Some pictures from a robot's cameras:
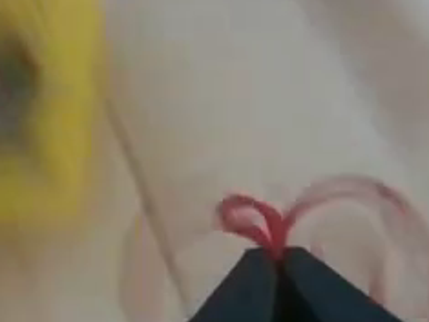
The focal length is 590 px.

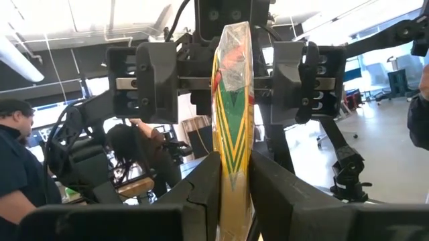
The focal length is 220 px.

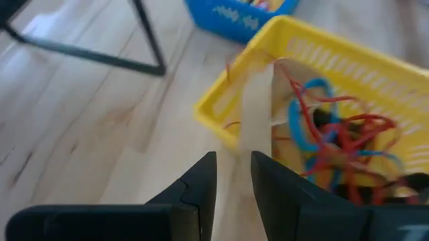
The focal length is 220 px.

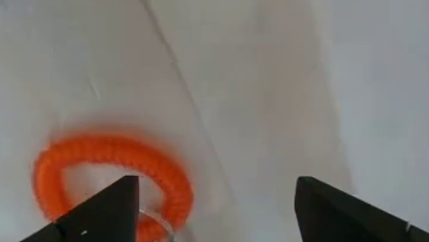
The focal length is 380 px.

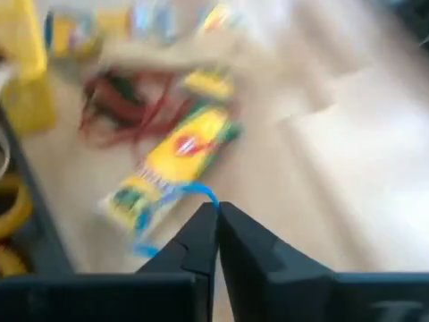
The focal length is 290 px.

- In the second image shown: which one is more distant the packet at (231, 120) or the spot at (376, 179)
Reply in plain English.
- Looks like the spot at (376, 179).
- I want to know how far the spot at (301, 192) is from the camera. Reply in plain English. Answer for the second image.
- Its depth is about 6.4 centimeters.
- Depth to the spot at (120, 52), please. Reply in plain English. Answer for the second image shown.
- I'd say 17.5 centimeters.
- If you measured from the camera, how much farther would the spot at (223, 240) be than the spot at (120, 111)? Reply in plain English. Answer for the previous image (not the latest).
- 2.8 centimeters, approximately.
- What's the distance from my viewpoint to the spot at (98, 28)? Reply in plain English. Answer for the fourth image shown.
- Estimated at 10.9 centimeters.
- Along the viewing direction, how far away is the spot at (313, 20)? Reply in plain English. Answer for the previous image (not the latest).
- It's roughly 11.5 centimeters from the lens.
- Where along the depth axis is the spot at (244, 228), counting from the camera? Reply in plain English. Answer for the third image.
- Maybe 15.6 centimeters.
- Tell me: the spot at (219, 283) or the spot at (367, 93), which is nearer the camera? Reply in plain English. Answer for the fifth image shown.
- That would be the spot at (219, 283).
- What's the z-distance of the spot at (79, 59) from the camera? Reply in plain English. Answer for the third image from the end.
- I'd estimate 24.0 centimeters.
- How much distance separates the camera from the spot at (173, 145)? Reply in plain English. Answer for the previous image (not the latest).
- Depth: 12.9 centimeters.
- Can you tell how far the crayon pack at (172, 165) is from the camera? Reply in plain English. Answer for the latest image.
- Somewhere near 16.8 centimeters.
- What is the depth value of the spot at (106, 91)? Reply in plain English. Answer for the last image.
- Looks like 19.2 centimeters.
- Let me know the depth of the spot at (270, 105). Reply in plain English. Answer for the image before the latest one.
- The camera is 12.6 centimeters from the spot at (270, 105).
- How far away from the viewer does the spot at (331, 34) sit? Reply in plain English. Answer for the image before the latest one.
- Estimated at 11.8 centimeters.
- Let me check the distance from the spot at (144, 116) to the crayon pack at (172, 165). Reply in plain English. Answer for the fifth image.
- Straight line: 4.7 centimeters.
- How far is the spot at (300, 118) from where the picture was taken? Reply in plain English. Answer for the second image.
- That's 16.7 centimeters.
